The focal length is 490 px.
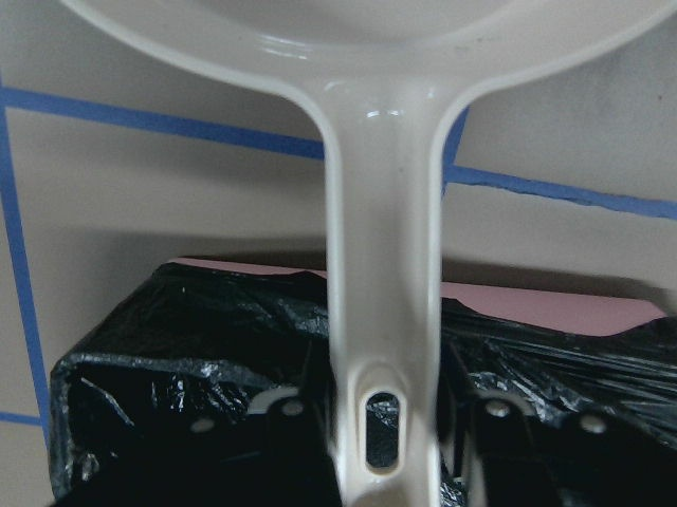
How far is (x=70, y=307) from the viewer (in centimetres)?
29.4

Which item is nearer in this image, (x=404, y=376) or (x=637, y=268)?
(x=404, y=376)

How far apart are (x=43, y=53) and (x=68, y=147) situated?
4.6cm

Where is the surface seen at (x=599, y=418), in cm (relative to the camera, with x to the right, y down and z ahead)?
(5.4, 3.5, 10.3)

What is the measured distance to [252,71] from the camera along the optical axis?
0.494ft

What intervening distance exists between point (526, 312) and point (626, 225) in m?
0.081

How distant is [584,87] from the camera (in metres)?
0.243

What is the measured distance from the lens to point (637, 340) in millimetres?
237

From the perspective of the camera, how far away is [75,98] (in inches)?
9.66

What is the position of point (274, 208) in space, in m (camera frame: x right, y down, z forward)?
(-0.038, -0.024, 0.268)

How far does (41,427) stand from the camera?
332 mm

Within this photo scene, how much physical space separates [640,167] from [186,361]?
0.246 metres

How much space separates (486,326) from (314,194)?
0.365 feet

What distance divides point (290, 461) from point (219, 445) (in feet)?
0.054

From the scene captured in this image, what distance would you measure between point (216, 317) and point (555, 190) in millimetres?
187

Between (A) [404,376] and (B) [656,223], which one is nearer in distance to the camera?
(A) [404,376]

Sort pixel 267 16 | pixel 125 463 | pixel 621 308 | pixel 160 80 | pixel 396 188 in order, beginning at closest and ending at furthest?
pixel 125 463, pixel 396 188, pixel 267 16, pixel 160 80, pixel 621 308

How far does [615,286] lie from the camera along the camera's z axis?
28.5cm

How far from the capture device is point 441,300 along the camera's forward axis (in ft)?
0.869

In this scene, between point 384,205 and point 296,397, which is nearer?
point 296,397

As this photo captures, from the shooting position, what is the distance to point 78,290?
289 mm

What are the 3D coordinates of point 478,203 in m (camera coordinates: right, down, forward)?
(0.074, -0.027, 0.266)

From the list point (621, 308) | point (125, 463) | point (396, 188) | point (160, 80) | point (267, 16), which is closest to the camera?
point (125, 463)
